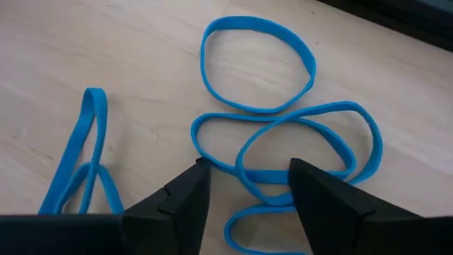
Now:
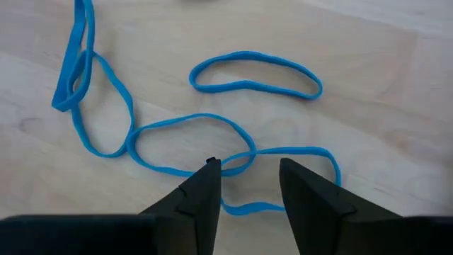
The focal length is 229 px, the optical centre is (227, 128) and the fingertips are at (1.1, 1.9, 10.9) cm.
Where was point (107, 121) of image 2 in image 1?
out of view
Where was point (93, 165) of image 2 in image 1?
out of view
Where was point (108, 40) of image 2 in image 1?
[120, 147]
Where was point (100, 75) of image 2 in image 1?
[100, 200]
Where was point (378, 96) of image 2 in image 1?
out of view
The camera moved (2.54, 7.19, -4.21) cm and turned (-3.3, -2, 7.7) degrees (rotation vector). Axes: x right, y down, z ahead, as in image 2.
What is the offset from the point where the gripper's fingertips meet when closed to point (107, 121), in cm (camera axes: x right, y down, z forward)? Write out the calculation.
Match in image 1: out of view, so can't triangulate
Estimated depth: about 14.5 cm
Right of the camera = (x - centre x) * depth / focal length = (107 - 227) * 14.5 / 229 = -7.6 cm
Down from the camera = (y - centre y) * depth / focal length = (121 - 128) * 14.5 / 229 = -0.4 cm
From the fingertips = (right, down, depth) - fingertips = (-7.6, -0.4, 14.5) - (1.1, 1.9, 10.9) = (-8.7, -2.3, 3.6) cm
Would closing now pinch that exact spot? no
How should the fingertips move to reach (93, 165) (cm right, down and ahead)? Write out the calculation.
Match in image 1: out of view, so can't triangulate
Estimated depth: about 14.1 cm
Right of the camera: about -8.4 cm
Down from the camera: about 2.3 cm
From the fingertips = (right, down, depth) - fingertips = (-8.4, 2.3, 14.1) - (1.1, 1.9, 10.9) = (-9.5, 0.4, 3.2) cm
Would closing now pinch that exact spot? no
